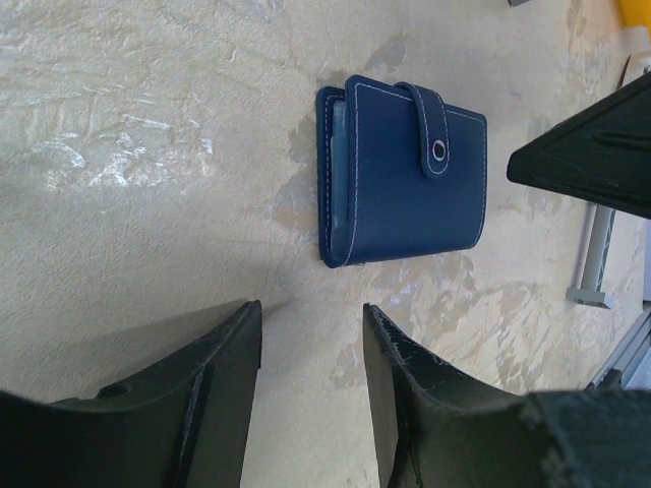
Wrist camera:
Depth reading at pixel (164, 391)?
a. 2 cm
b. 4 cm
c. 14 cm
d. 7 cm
d
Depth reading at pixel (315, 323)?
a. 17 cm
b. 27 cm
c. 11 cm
a
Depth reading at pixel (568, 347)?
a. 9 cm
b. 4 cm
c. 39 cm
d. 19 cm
c
